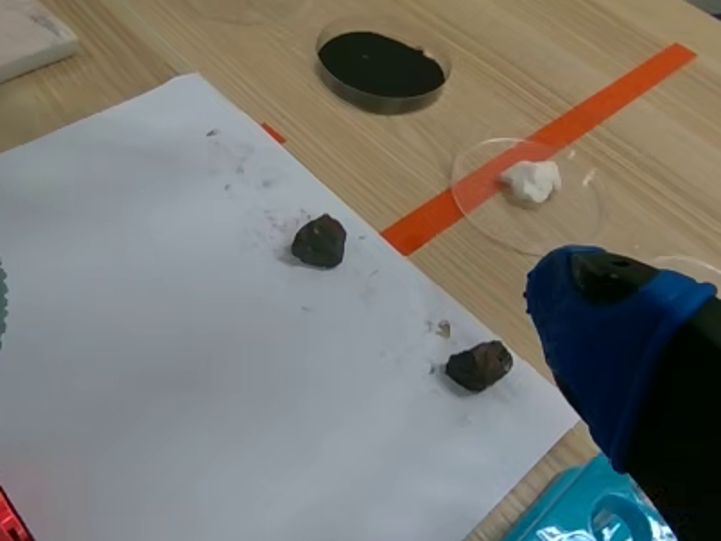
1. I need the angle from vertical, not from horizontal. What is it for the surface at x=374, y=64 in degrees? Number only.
88
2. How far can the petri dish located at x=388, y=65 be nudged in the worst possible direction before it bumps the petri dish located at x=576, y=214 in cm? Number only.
3.8
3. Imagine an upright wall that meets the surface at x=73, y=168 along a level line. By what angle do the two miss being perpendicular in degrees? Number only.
1
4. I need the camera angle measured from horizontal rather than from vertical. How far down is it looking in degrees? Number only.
52
